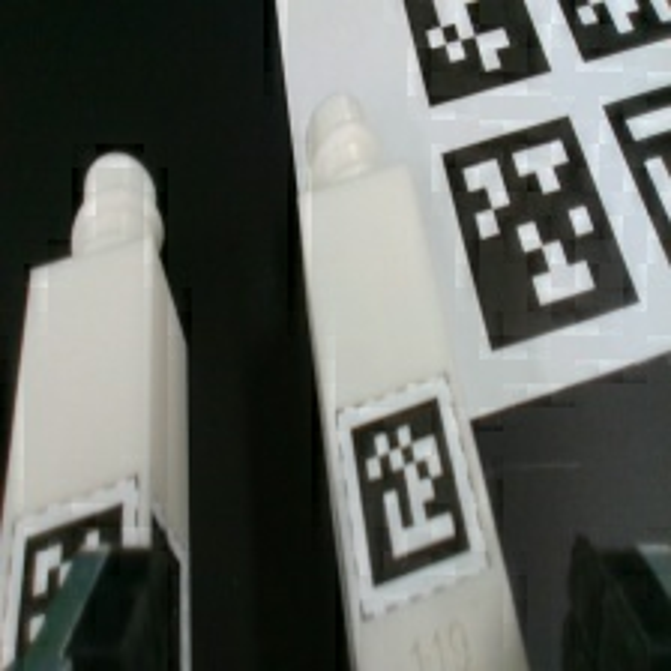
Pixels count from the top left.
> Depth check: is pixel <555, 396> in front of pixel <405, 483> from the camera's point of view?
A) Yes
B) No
B
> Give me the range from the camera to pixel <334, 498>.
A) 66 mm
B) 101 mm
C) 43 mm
B
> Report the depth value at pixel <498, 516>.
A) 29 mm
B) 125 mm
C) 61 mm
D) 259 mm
B
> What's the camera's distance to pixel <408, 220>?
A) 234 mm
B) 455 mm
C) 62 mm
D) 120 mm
D
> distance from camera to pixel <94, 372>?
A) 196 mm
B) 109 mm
B
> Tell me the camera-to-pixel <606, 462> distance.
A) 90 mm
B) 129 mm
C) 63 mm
B
